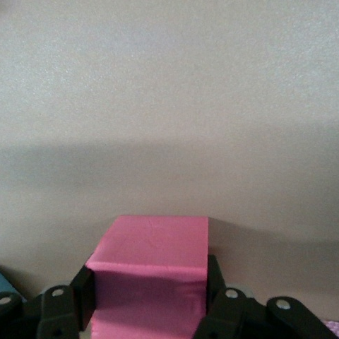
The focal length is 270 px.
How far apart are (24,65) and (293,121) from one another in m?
0.167

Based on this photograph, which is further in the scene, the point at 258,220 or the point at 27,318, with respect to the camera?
the point at 258,220

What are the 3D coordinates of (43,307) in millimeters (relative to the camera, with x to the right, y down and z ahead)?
(-47, 52, 101)

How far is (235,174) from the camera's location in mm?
165

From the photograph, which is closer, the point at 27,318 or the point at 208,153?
the point at 27,318

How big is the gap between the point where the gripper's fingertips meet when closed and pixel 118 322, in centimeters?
3.8

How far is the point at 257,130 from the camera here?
0.516 feet

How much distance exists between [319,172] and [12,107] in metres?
0.197

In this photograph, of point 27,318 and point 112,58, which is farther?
point 112,58

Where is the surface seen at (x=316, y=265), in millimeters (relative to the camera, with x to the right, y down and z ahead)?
(92, 60, 169)

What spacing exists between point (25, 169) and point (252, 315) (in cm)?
16.7

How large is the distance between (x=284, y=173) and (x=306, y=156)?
15 mm

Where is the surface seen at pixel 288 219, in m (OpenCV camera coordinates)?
(0.072, 0.030, 0.165)

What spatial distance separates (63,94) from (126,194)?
0.075 metres

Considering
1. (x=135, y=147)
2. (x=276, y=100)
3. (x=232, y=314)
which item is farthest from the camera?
(x=135, y=147)

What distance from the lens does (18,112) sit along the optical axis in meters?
0.180

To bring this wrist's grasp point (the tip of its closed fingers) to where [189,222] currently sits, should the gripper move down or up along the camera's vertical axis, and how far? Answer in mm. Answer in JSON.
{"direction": "up", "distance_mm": 32}

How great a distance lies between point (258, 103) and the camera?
15.4 cm

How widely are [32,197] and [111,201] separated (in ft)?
0.193

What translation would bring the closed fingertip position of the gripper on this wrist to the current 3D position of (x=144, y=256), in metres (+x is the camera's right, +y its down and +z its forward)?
(-0.002, -0.022, -0.034)

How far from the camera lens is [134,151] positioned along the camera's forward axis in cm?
17.3

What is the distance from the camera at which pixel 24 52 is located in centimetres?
17.1

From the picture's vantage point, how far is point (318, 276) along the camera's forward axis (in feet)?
0.558

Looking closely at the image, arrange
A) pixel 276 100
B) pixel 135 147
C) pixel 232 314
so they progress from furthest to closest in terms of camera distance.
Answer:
pixel 135 147, pixel 276 100, pixel 232 314

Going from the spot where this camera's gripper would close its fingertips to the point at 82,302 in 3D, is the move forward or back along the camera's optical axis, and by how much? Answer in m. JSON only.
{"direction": "back", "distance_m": 0.043}

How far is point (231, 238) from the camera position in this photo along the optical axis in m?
0.175

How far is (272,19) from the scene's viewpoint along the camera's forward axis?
0.144 metres
